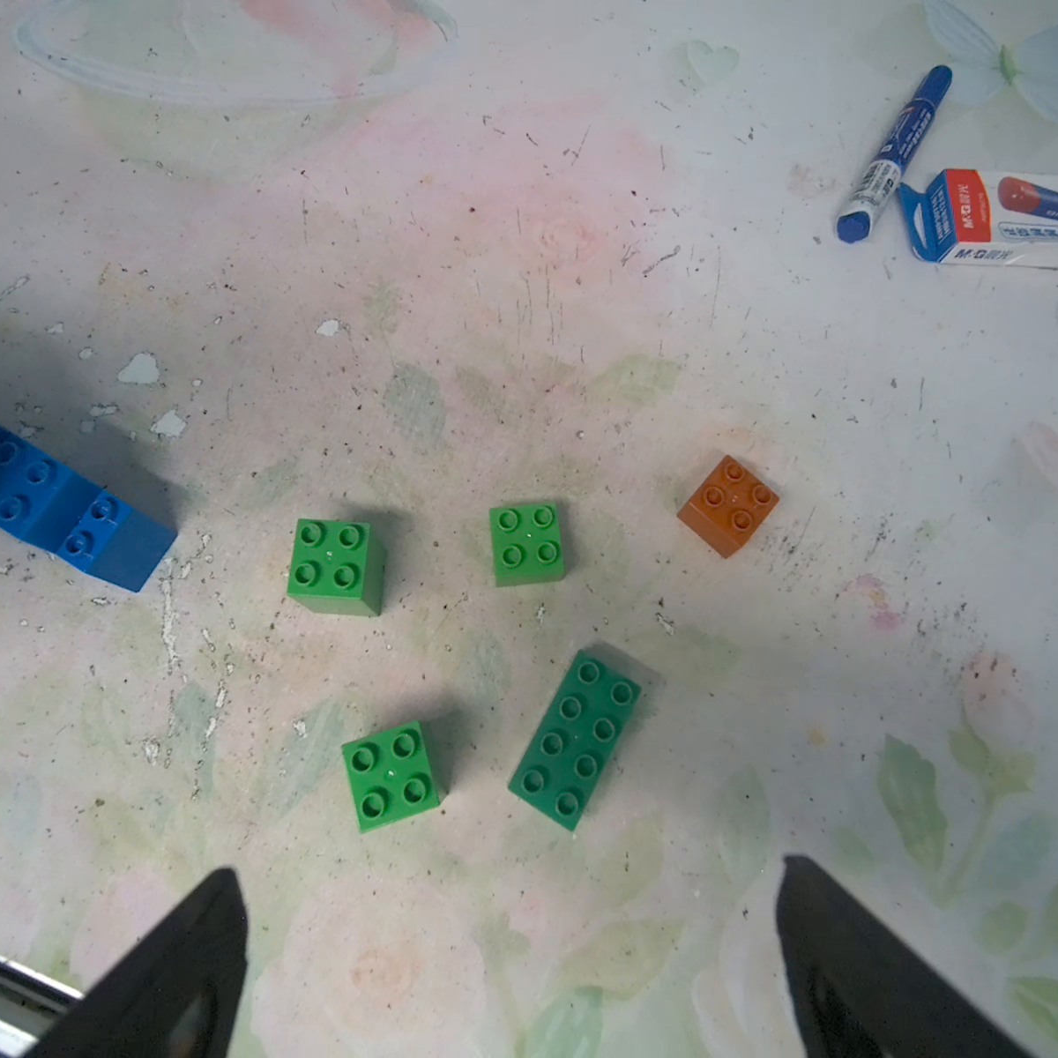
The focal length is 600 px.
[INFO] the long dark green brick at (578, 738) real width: 3.2 centimeters
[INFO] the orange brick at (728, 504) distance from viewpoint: 27.7 centimeters
